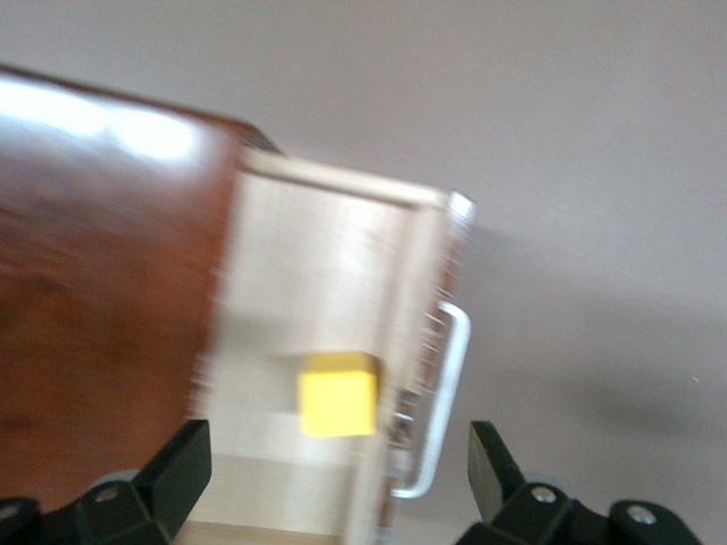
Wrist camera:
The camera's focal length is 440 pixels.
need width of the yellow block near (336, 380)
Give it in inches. About 2.1 inches.
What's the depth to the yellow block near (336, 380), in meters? It's about 0.301 meters away.
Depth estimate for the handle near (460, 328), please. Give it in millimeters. That's 494 millimeters.
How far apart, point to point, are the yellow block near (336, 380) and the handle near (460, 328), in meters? It comes to 0.231 meters.
